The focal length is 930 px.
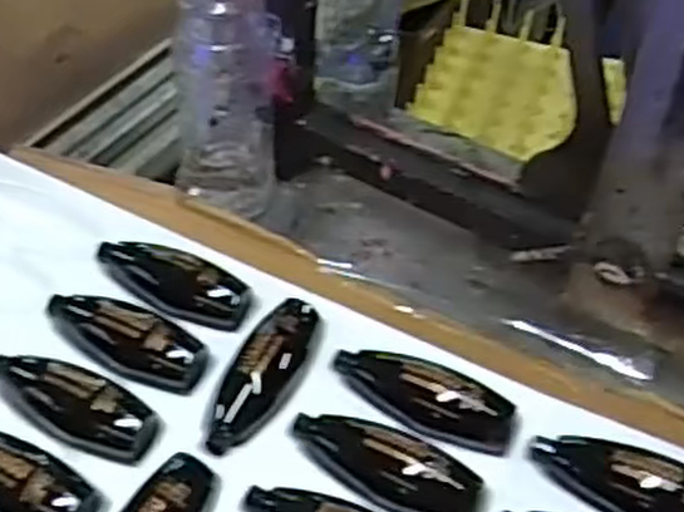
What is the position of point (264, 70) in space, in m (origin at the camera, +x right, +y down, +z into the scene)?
(-0.051, -0.120, 0.600)

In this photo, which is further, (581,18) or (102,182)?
(102,182)

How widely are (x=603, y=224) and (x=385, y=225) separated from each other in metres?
0.171

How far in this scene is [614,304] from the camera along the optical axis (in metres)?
0.572

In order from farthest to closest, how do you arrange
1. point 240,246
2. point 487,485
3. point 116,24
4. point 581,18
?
point 116,24, point 240,246, point 581,18, point 487,485

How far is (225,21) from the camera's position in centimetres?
54.9

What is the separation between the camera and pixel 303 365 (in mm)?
542

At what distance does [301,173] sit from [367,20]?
0.125 m

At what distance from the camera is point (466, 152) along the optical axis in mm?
733

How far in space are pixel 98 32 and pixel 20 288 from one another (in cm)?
41.7

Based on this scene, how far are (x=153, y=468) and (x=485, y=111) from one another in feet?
2.237

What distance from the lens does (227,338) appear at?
554 mm

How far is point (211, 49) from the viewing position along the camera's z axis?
1.858ft

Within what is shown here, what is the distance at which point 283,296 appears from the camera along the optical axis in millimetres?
563

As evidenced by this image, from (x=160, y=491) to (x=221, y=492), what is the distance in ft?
0.114

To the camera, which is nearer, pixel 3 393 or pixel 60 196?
pixel 3 393

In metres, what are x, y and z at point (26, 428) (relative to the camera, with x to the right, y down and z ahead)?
(-0.172, 0.094, 0.504)

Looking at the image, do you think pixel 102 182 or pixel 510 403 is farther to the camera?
pixel 102 182

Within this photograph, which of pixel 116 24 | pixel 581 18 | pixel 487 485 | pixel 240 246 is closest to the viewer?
pixel 487 485

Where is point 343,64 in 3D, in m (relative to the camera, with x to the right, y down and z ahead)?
(0.001, -0.135, 0.655)

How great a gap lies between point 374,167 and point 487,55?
0.557 meters

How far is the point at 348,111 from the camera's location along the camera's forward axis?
666 millimetres

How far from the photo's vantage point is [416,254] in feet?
2.131
